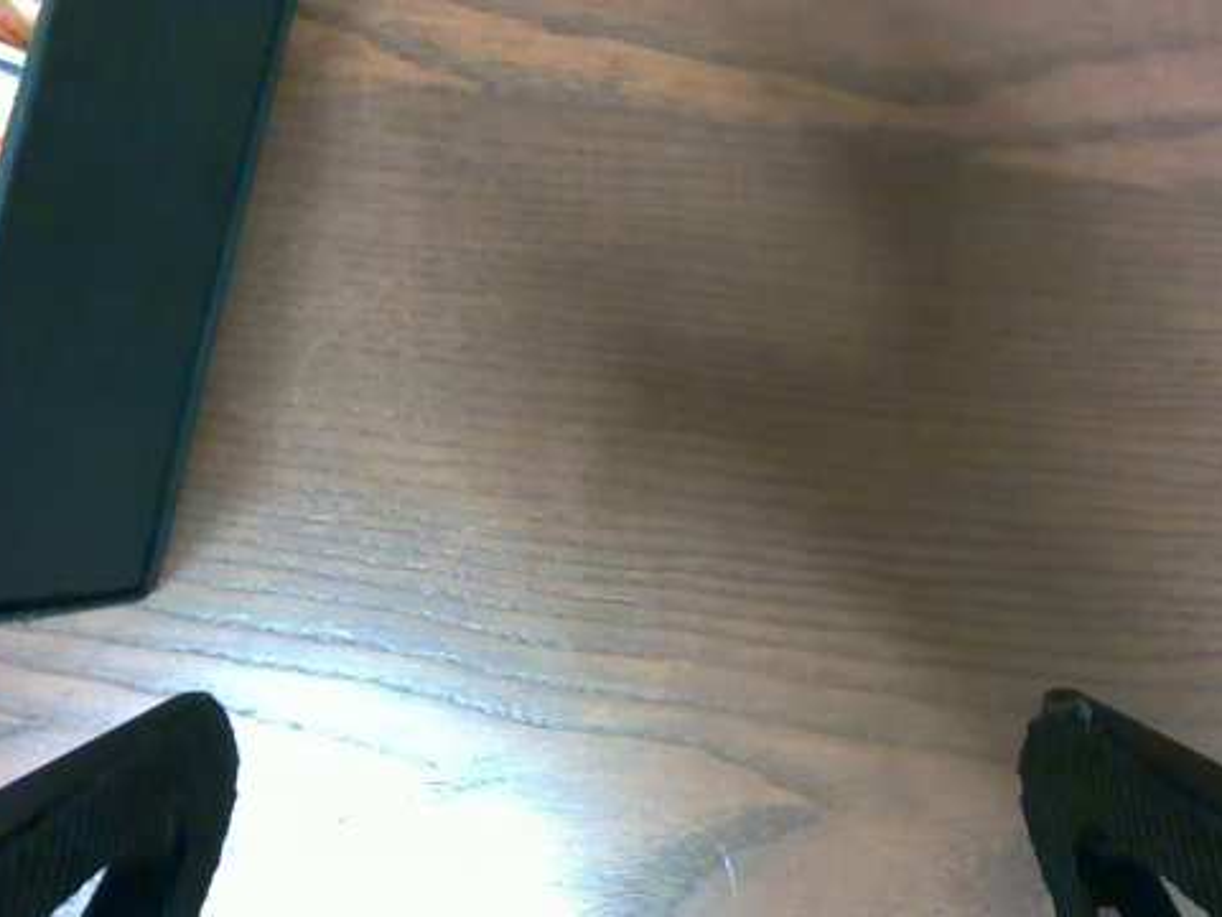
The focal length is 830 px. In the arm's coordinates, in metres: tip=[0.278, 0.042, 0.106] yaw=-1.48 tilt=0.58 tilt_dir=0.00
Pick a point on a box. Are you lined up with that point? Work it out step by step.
Box: at (95, 284)
Where the gripper would land: (589, 658)
Gap right in the picture ≈ -0.104 m
Gap up in the picture ≈ 0.080 m
Picture right, in the arm's axes = (cos(yaw), sin(yaw)) = (cos(-1.48), sin(-1.48)) = (0.091, -0.996)
Picture up, in the arm's axes = (-sin(yaw), cos(yaw)) = (0.996, 0.091)
Move = gap right × picture right + gap up × picture up = -0.104 × (0.091, -0.996) + 0.080 × (0.996, 0.091) = (0.070, 0.111) m
Target = tip + move = (0.278, 0.042) + (0.070, 0.111) = (0.348, 0.153) m
Length of the move = √(0.070² + 0.111²) = 0.131 m
Lined up (within 0.02 m)? 0.131 ≥ 0.02, so no
